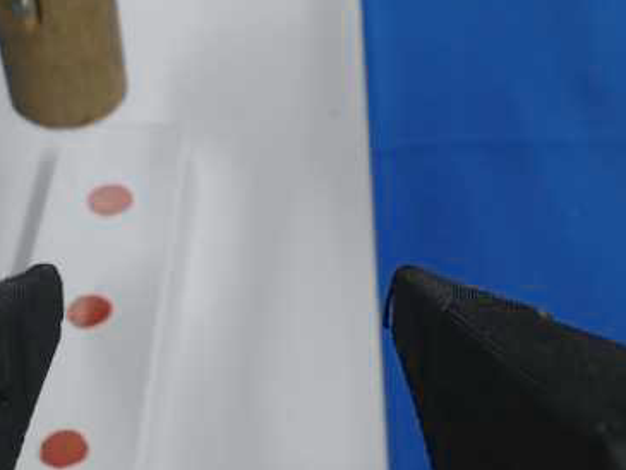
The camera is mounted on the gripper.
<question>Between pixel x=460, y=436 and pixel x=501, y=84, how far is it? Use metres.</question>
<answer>roughly 0.402 metres</answer>
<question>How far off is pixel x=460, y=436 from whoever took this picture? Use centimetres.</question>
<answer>roughly 14.1 centimetres</answer>
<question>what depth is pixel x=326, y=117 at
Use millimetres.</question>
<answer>roughly 503 millimetres</answer>
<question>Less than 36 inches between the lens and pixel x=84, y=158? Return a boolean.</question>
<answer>true</answer>
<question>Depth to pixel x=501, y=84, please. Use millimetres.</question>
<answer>roughly 525 millimetres</answer>
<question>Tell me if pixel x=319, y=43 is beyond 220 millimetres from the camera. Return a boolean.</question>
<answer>true</answer>
